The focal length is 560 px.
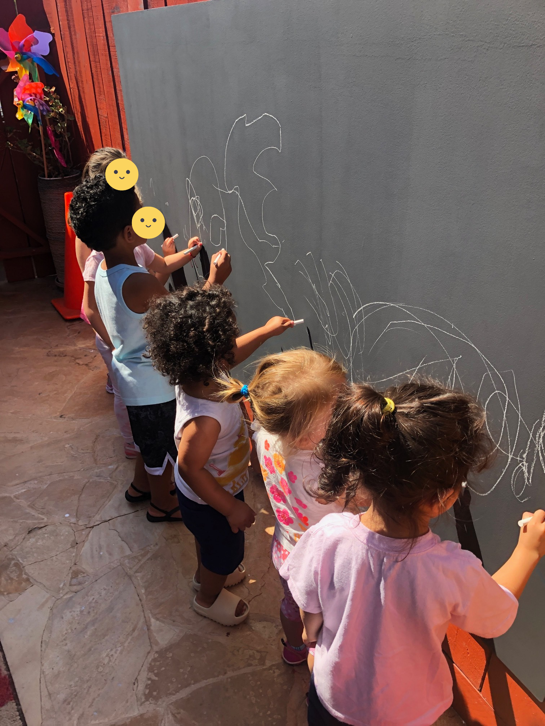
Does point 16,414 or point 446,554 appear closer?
point 446,554

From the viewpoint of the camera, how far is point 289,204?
2111 mm

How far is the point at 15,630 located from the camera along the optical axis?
86.8 inches

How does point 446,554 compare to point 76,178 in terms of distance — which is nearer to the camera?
point 446,554

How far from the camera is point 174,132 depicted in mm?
3012

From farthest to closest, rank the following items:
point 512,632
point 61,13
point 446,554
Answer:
point 61,13 > point 512,632 > point 446,554

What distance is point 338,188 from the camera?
1.79 meters

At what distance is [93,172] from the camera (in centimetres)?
262

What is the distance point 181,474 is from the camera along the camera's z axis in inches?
72.4

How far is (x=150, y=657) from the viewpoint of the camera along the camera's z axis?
209 cm

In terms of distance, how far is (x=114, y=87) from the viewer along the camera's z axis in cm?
393

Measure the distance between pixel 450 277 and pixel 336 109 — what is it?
2.18 feet

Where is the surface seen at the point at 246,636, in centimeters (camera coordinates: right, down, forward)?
(-10, 105, 216)

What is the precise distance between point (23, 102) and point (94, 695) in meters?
4.72

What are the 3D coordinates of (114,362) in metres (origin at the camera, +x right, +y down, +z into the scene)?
(-0.70, 0.00, 2.50)

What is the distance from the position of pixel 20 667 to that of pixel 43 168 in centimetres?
479

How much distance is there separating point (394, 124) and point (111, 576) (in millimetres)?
2096

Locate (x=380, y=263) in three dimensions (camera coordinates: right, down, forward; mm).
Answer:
(322, -300, 1686)

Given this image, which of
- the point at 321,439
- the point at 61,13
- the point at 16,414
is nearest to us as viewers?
the point at 321,439

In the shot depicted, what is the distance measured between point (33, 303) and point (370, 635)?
5092mm

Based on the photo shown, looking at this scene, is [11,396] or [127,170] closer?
[127,170]

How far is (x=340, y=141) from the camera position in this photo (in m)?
1.72

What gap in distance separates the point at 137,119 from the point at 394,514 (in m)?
3.22
